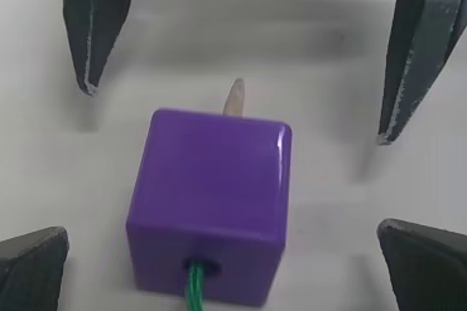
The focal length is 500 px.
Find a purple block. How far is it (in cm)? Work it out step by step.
Location: (211, 189)
Endpoints: (135, 194), (287, 217)
Size in the image = sqrt((287 - 135)**2 + (217 - 194)**2) = 154 px
Actual size ~ 2.8 cm
Depth = focal length * actual size / size in the image = 500 * 2.8 / 154 = 9.1 cm
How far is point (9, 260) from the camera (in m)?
0.074
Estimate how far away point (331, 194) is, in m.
0.120
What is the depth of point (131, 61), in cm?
15.0
